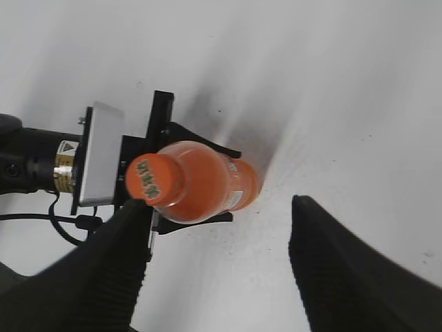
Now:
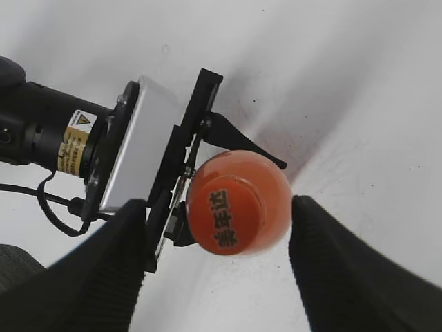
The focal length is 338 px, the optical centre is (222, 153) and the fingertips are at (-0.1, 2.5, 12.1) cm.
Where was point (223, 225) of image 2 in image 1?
[148, 183]
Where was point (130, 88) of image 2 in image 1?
[86, 112]
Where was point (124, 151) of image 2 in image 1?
[88, 160]
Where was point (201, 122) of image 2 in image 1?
[161, 132]
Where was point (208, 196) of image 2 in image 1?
[136, 166]
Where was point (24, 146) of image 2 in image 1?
[28, 176]
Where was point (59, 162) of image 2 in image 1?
[56, 183]
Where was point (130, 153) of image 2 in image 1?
[93, 161]
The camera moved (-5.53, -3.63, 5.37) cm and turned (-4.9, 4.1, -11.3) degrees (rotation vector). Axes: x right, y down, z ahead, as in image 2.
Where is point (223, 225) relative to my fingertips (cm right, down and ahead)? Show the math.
Match in image 1: (148, 183)
Lens distortion: small
Corrected for the turn = (148, 183) rotated by (4.9, -4.1, 11.3) degrees = (121, 137)
Shift in x = 121 - 223 = -102 px
Pixels from centre = 121 - 222 = -101 px
Depth = (focal length * move right - pixels from centre * move ahead) / shift = (338 * (-5.53) - (-101) * 5.37) / (-102) = (-1869.14 - (-542.37)) / (-102) = -1326.77 / (-102) = 13.0 cm
Right of the camera = (x - centre x) * depth / focal length = (223 - 222) * 13.0 / 338 = 0.0 cm
Down from the camera = (y - centre y) * depth / focal length = (225 - 153) * 13.0 / 338 = 2.8 cm
From the fingertips = (right, down, depth) - fingertips = (0.0, 2.8, 13.0) - (-0.1, 2.5, 12.1) = (0.1, 0.3, 0.9) cm
Would closing now pinch that exact spot? maybe
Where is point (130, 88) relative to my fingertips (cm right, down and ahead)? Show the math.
Match in image 1: (86, 112)
Lens distortion: small
Corrected for the turn = (86, 112) rotated by (4.9, -4.1, 11.3) degrees = (69, 51)
Shift in x = 69 - 130 = -61 px
Pixels from centre = 69 - 222 = -153 px
Depth = (focal length * move right - pixels from centre * move ahead) / shift = (338 * (-5.53) - (-153) * 5.37) / (-61) = (-1869.14 - (-821.61)) / (-61) = -1047.53 / (-61) = 17.2 cm
Right of the camera = (x - centre x) * depth / focal length = (130 - 222) * 17.2 / 338 = -4.7 cm
Down from the camera = (y - centre y) * depth / focal length = (88 - 153) * 17.2 / 338 = -3.3 cm
From the fingertips = (right, down, depth) - fingertips = (-4.7, -3.3, 17.2) - (-0.1, 2.5, 12.1) = (-4.6, -5.8, 5.1) cm
Would closing now pinch that exact spot? no
